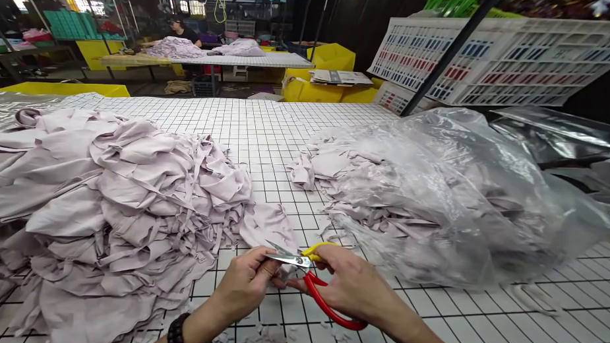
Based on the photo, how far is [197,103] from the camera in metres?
0.987

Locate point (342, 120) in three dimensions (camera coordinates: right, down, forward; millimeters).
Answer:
(187, -353, 1118)

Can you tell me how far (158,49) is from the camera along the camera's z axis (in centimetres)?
183.8

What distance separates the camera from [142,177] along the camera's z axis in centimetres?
31.9

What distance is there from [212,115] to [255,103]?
29.7 cm

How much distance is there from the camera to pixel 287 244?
48.7 cm

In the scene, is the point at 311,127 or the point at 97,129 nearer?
the point at 97,129

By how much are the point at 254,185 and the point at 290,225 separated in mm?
177

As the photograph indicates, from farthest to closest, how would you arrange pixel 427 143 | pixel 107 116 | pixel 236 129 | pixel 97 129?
pixel 236 129, pixel 427 143, pixel 107 116, pixel 97 129

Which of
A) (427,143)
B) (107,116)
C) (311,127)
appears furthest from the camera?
(311,127)

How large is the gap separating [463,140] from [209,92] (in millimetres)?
2590

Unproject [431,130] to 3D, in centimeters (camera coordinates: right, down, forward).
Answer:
(34.6, -16.3, 68.7)

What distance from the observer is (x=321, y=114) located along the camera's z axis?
1.136 meters

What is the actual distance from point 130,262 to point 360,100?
6.598 feet

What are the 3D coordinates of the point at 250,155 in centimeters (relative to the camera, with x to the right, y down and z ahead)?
(-19.6, -7.6, 72.2)

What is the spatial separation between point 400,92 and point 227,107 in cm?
108.4

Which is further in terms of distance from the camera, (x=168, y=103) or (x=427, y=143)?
(x=168, y=103)

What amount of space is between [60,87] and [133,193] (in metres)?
1.667

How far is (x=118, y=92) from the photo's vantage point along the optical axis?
3.434 feet

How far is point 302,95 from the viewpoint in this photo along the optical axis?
1.817m

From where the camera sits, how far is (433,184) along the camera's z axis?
49.8cm

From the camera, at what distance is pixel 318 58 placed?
2198 millimetres
